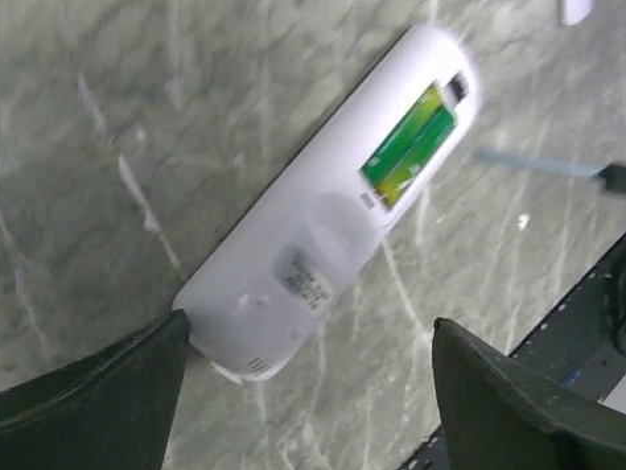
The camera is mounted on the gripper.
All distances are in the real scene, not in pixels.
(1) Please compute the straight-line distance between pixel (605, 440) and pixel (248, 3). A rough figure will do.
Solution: 15 centimeters
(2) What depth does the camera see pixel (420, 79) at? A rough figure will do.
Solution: 18 centimeters
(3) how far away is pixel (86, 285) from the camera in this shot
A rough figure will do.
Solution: 14 centimeters
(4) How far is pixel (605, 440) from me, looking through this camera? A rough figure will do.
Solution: 6 centimeters
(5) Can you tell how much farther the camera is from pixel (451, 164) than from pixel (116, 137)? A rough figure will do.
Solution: 8 centimeters
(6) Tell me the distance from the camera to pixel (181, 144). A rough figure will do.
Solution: 15 centimeters
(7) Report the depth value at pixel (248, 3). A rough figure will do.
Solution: 16 centimeters
